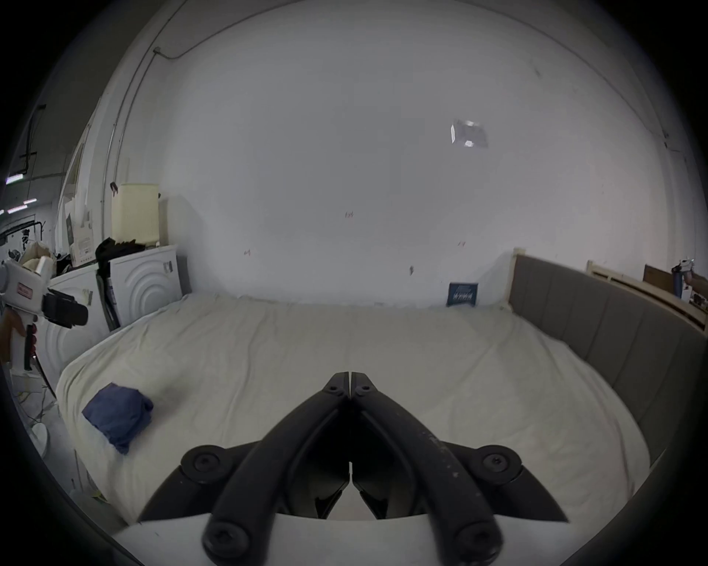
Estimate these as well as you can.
Query: Looking at this photo, would you say the spot at column 447, row 247 is nearer to the camera than the spot at column 185, row 378?
Result: No
Query: Compute the depth difference, the spot at column 356, row 282 minus the spot at column 322, row 424. (Unit: centimetres) Roughly is fine.
Result: 109 cm
Query: Where along the depth axis is the spot at column 185, row 212, counting from the camera in centimetres? Roughly is fine.
Result: 119 cm
Query: Does the spot at column 189, row 276 sit beyond the 200 cm mark from the camera?
Result: No
Query: What depth does the camera see the spot at column 475, row 145 at in centimetres? Roughly is fine.
Result: 87 cm
Query: Work out how far the spot at column 447, row 247 is from the spot at column 185, row 212. (Unit: centimetres) Roughly is fine.
Result: 183 cm
